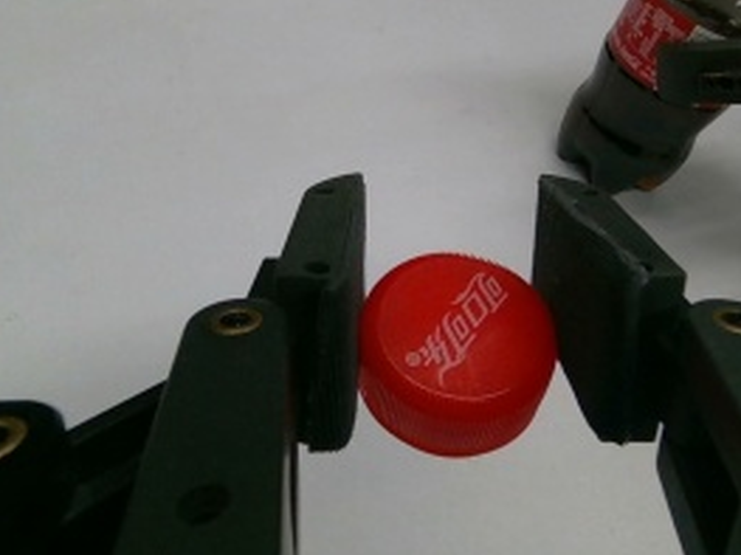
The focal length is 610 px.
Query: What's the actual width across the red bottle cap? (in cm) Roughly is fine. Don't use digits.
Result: Three centimetres.
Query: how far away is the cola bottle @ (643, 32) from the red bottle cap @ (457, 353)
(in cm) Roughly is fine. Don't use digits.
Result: Twenty-one centimetres.
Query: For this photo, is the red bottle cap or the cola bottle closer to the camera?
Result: The red bottle cap.
